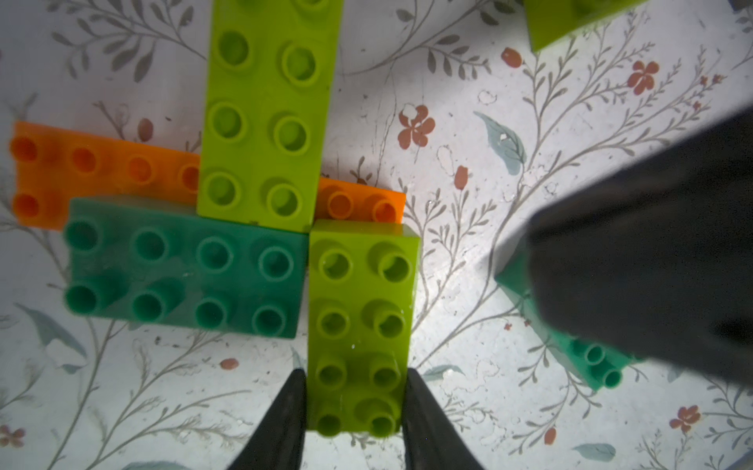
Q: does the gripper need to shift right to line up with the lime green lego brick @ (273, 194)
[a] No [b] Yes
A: a
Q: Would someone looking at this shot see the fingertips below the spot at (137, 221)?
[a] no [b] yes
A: b
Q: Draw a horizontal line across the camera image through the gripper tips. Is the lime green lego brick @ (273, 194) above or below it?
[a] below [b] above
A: b
